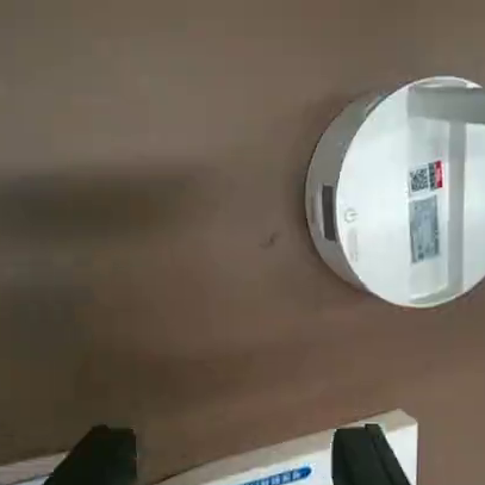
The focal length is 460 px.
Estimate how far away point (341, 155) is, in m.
0.217
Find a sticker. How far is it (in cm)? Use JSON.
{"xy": [423, 211], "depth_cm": 24.8}
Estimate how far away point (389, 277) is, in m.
0.238
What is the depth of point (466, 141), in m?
0.233
